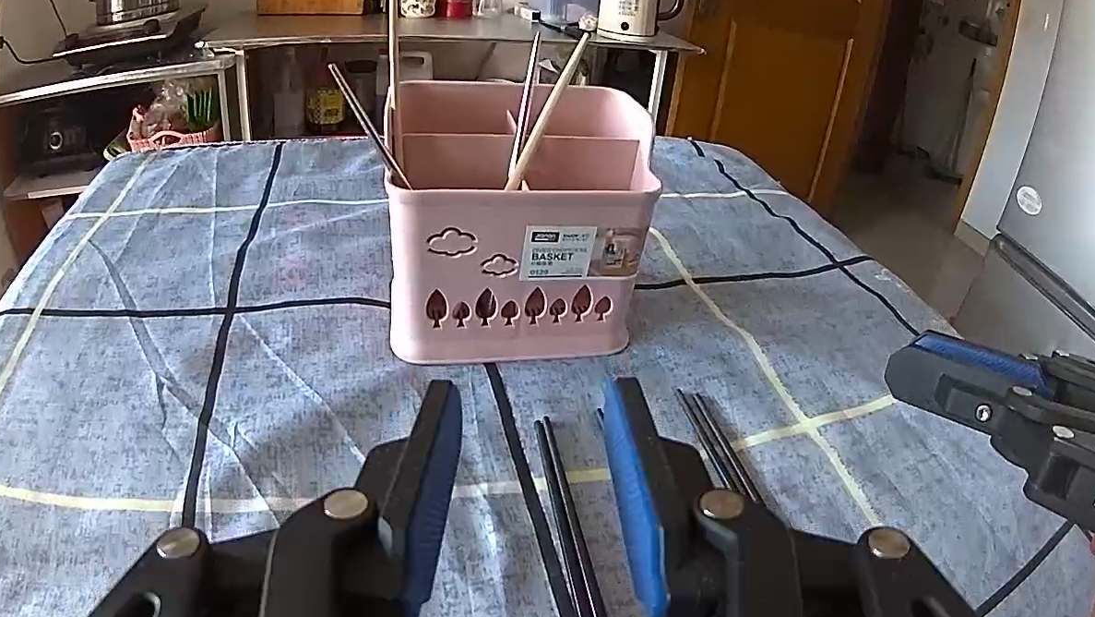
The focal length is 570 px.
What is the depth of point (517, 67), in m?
1.673
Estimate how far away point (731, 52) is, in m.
1.486
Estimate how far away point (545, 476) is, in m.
0.258
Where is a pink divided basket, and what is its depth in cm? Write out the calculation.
Position in the image: (529, 274)
Edge pixels: (390, 222), (649, 222)
Apparent span = 649 - 390 = 259 px
Actual span ≈ 13.8 cm
Distance = focal length · actual span / apparent span = 570 · 13.8 / 259 = 30.4 cm
